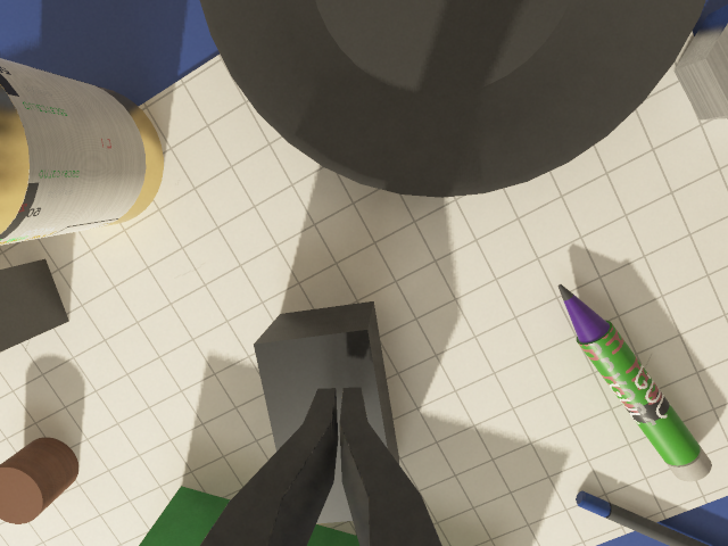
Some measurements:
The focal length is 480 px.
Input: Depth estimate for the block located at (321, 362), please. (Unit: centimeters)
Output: 17.9 cm
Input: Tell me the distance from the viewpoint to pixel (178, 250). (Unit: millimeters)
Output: 217 mm
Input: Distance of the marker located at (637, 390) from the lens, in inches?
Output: 7.7 in
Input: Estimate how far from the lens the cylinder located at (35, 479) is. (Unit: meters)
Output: 0.219 m
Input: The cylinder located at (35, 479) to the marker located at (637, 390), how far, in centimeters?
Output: 26.8 cm
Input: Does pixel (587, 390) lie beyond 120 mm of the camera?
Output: yes
